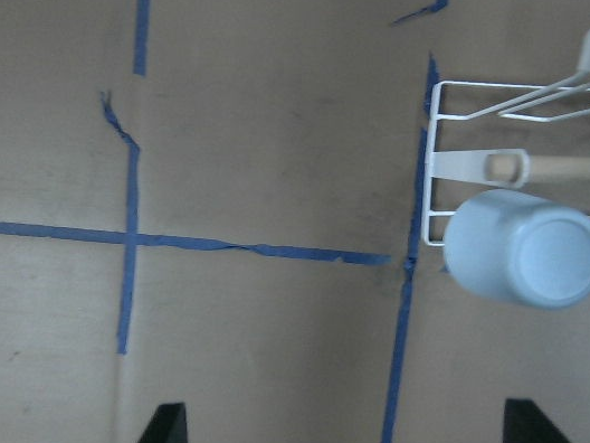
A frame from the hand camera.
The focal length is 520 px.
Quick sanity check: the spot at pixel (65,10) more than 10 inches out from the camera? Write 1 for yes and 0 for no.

1

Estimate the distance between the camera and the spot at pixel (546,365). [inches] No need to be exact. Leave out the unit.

18

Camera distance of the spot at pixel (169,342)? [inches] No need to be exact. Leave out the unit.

18

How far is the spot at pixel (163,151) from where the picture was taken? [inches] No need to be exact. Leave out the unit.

17

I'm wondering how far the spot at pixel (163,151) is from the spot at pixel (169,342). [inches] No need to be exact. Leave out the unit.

6

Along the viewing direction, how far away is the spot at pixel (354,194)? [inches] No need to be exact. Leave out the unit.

17

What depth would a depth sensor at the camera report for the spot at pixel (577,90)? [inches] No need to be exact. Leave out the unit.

16

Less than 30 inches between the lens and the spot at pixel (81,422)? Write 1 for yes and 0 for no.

1

